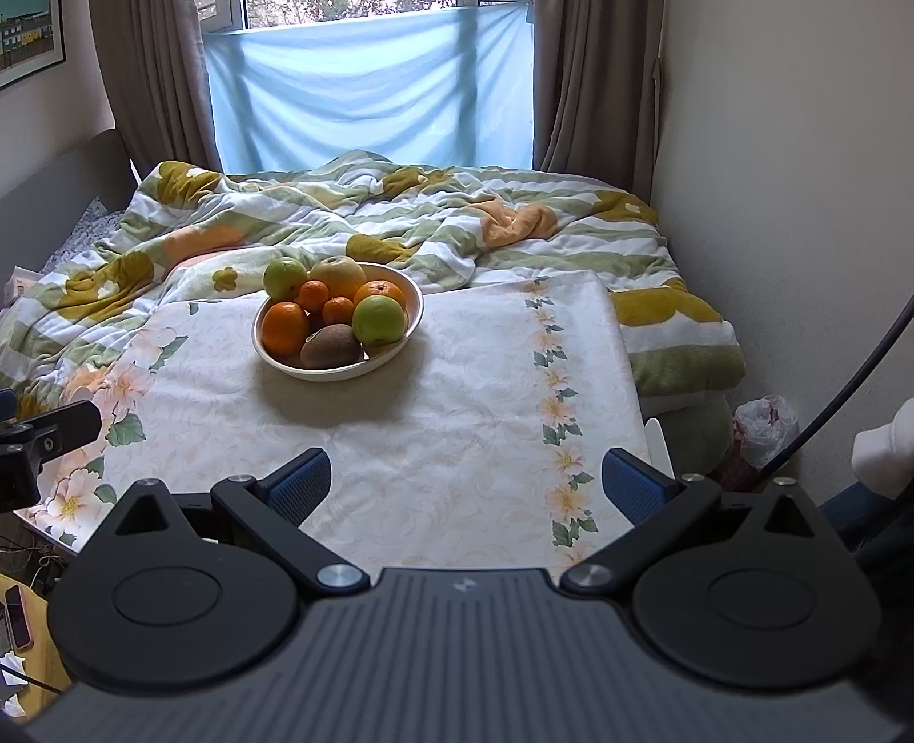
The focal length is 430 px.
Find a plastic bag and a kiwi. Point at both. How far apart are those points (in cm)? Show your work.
Plastic bag: at (766, 428), depth ≈ 65.4 cm
Kiwi: at (330, 346), depth ≈ 40.1 cm
Offset across the image ≈ 72.5 cm
Depth offset = 65.4 - 40.1 = 25.3 cm
Straight-line distance = sqrt(offset across the image^2 + depth offset^2) = sqrt(72.5^2 + 25.3^2) = 76.8 cm
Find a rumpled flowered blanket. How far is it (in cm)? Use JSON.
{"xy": [400, 217], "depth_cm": 107.7}
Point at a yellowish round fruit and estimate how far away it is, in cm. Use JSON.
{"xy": [337, 276], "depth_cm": 46.1}
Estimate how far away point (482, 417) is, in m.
0.39
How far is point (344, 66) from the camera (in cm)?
128.4
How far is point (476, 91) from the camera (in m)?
1.37
